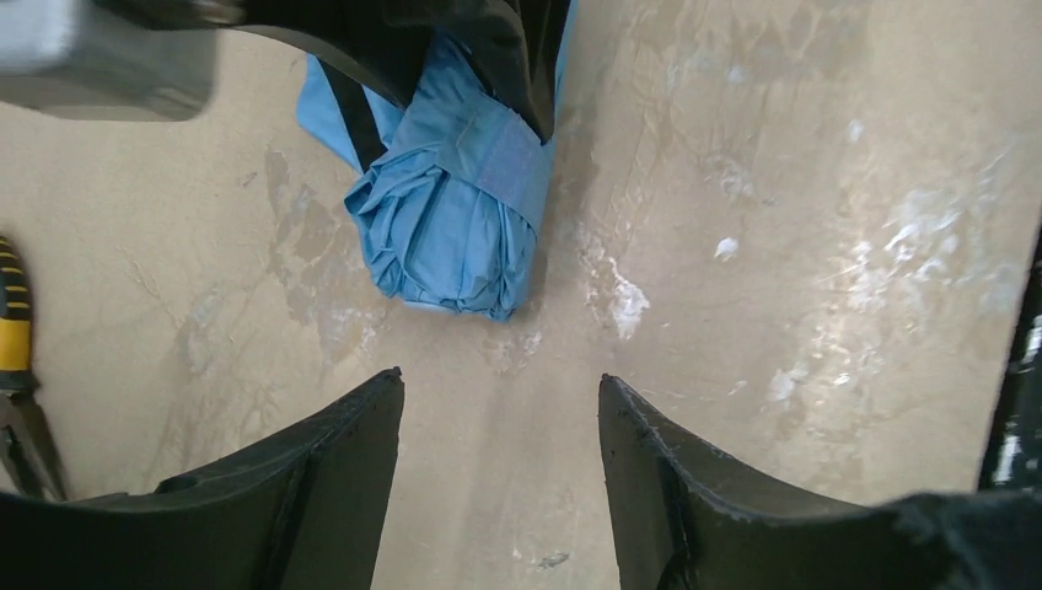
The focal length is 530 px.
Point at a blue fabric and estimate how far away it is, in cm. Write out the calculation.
Location: (446, 202)
Opposite edges: (425, 307), (470, 70)
Size in the image = √((470 − 425)² + (307 − 70)²) = 241 px
Physical size ≈ 8.7 cm
Depth = focal length × physical size / size in the image = 530 × 8.7 / 241 = 19.1 cm
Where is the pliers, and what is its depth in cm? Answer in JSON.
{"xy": [31, 461], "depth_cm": 26.8}
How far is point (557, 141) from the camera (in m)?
0.241
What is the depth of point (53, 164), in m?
0.299
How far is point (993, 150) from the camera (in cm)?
20.4
